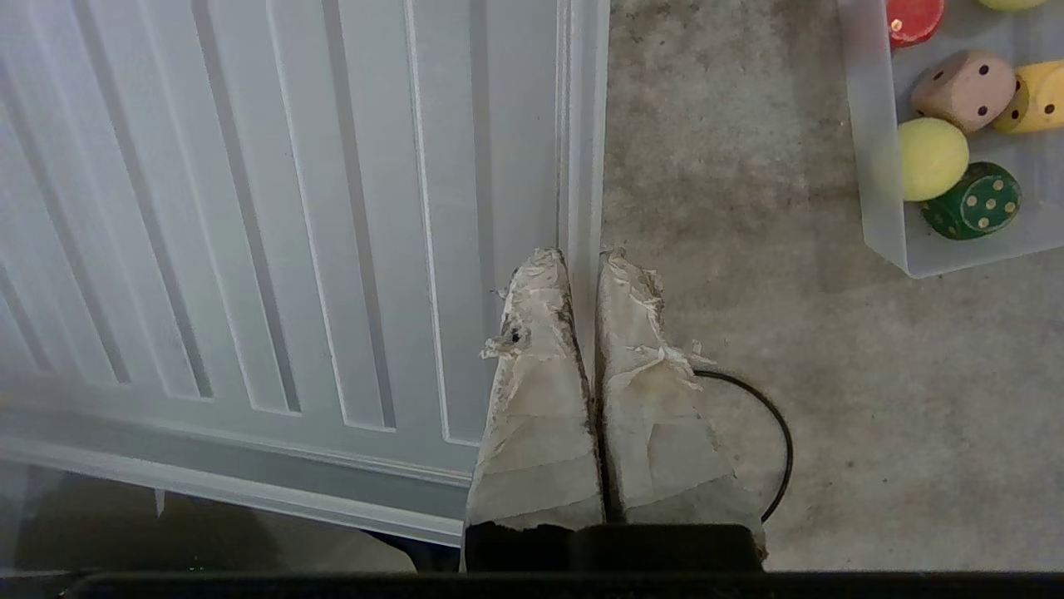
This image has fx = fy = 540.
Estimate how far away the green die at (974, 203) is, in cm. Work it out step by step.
Real size: about 4.9 cm
Opposite edges: (957, 183), (995, 229)
Size in pixels = sqrt((995 - 957)^2 + (229 - 183)^2) = 60 px
Depth = focal length * real size / size in pixels = 540 * 4.9 / 60 = 44.1 cm
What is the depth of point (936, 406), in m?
0.532
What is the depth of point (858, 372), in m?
0.526
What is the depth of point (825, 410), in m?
0.540
